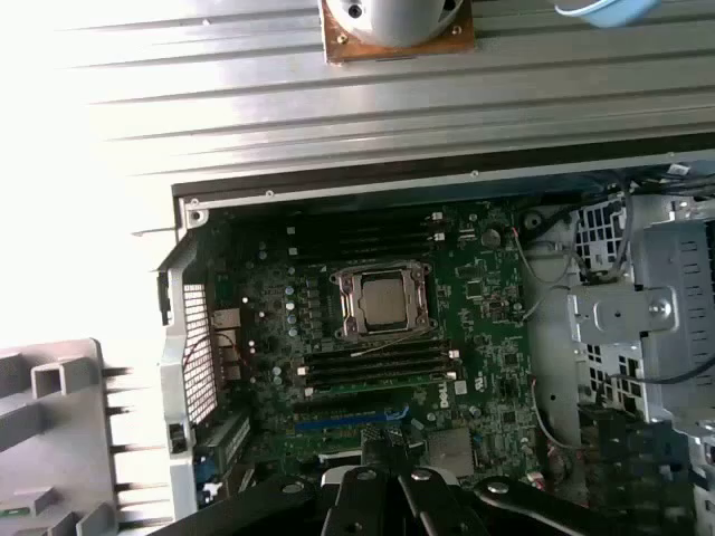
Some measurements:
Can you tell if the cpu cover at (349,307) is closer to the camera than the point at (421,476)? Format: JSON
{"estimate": false}
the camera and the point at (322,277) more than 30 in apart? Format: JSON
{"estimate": false}
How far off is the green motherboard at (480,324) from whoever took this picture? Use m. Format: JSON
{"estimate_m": 0.458}
